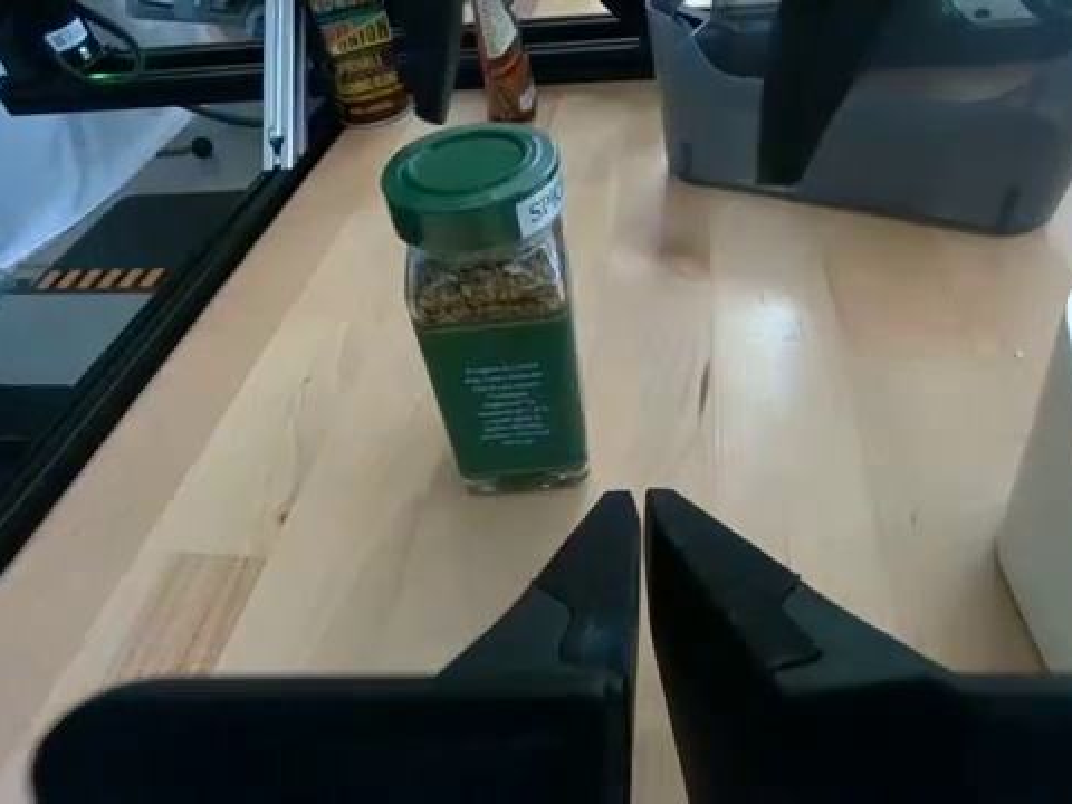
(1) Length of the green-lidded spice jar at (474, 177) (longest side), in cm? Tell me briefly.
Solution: A ruler laid along the green-lidded spice jar at (474, 177) would read about 11.1 centimeters.
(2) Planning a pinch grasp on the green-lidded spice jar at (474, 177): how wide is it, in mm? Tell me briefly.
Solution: The real width of the green-lidded spice jar at (474, 177) is roughly 41 millimeters.
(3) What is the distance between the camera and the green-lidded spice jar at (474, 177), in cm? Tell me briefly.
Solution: The camera is separated from the green-lidded spice jar at (474, 177) by 17.3 centimeters.
